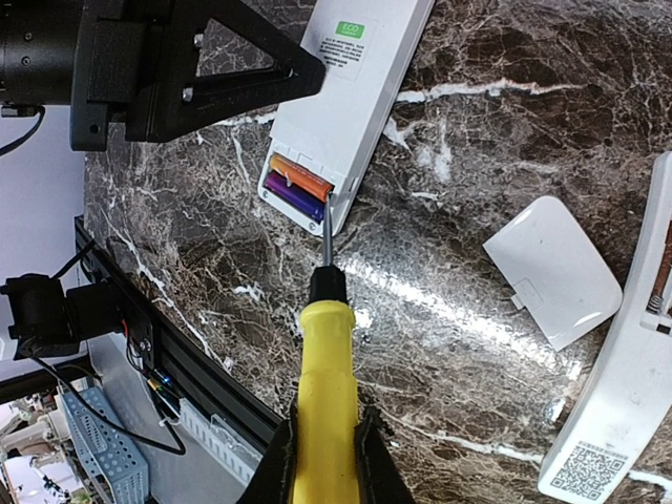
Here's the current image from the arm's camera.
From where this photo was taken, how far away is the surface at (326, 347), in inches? About 4.1 inches
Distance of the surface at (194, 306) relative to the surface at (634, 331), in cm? About 29.0 centimetres
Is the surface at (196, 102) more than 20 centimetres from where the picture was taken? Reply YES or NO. NO
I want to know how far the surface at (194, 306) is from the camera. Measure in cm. About 28.4 centimetres
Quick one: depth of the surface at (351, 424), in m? About 0.086 metres
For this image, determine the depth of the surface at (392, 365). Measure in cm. About 17.9 centimetres
